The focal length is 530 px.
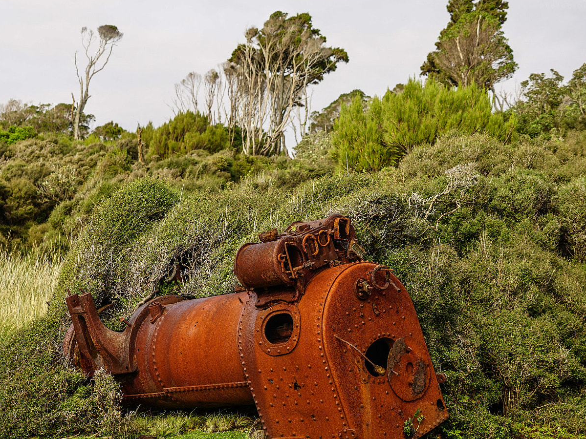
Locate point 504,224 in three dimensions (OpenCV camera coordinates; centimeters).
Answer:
(305, 7, 792)

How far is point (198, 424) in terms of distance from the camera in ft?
15.8

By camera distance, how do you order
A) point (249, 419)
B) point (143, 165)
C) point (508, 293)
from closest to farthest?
1. point (249, 419)
2. point (508, 293)
3. point (143, 165)

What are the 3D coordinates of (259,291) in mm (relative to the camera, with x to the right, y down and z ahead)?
(-266, 568, 4236)

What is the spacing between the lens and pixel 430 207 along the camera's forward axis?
748cm

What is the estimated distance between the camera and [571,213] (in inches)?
318

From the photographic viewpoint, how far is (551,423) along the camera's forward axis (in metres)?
5.01

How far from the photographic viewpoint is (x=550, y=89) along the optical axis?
78.4 ft

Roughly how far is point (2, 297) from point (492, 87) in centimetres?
2118

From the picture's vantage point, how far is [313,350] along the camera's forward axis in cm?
376

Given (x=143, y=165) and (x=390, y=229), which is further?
(x=143, y=165)

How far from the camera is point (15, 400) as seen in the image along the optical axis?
4.60m

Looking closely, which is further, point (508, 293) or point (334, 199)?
point (334, 199)

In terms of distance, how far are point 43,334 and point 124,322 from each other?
1.41 meters

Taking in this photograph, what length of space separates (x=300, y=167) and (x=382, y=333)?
10.8 metres

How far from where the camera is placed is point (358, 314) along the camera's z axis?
13.0 feet

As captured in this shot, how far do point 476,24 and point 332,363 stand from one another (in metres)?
22.3

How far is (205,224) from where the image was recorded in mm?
7728

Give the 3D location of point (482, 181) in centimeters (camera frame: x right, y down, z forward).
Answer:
(291, -59, 840)

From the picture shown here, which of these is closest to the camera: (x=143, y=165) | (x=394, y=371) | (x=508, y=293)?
(x=394, y=371)

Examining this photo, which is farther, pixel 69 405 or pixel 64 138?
pixel 64 138

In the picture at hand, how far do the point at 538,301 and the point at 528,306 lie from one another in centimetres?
18

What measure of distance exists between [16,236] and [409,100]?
36.3ft
